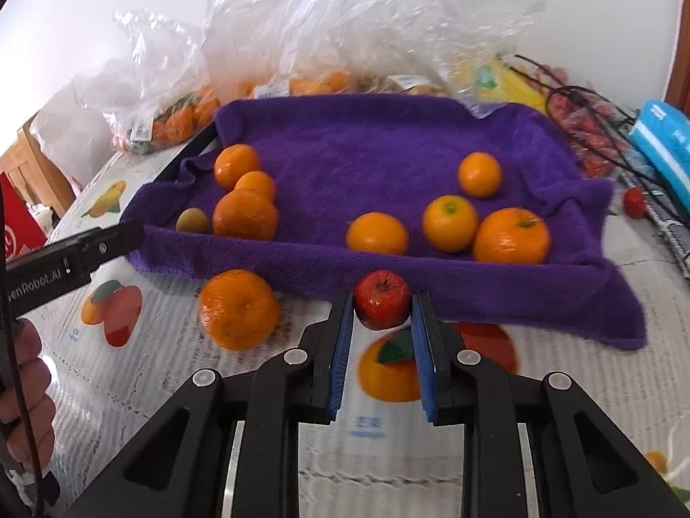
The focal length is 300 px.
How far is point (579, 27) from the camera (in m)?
0.307
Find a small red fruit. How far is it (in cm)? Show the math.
Location: (381, 299)
Edges: (377, 270), (388, 329)
Apparent size = √((388 − 377)² + (329 − 270)²) = 60 px
True size ≈ 2.3 cm
Depth = focal length × true size ÷ apparent size = 300 × 2.3 ÷ 60 = 11.5 cm
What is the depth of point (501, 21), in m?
0.209
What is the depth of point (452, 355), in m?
0.078
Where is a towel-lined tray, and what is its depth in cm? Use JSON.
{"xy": [475, 282], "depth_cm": 13.8}
